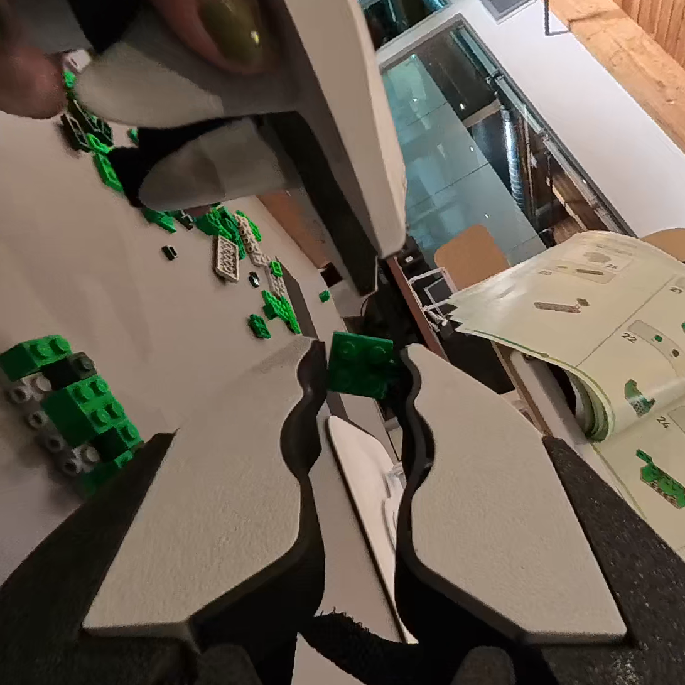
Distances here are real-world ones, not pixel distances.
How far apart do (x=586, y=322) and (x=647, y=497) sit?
131 millimetres

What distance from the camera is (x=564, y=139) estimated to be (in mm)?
4520

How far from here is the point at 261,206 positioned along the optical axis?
0.58 m

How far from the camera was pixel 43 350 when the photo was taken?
14.4 cm

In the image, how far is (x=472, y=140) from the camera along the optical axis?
5.03 meters

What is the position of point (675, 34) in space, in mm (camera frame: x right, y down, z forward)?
(2642, -2395, 4136)

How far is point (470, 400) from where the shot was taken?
10.2 centimetres

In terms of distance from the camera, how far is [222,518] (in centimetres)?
7.5

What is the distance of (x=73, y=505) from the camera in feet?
0.47

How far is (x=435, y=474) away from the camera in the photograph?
0.272 feet

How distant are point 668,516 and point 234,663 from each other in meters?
0.38

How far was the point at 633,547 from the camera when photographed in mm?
70

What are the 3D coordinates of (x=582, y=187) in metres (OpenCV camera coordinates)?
(2.055, -1.287, 4.366)

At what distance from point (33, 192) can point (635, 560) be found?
0.23 m

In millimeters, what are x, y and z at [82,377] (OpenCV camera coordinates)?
(-75, 11, 150)

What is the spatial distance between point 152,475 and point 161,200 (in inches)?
3.87
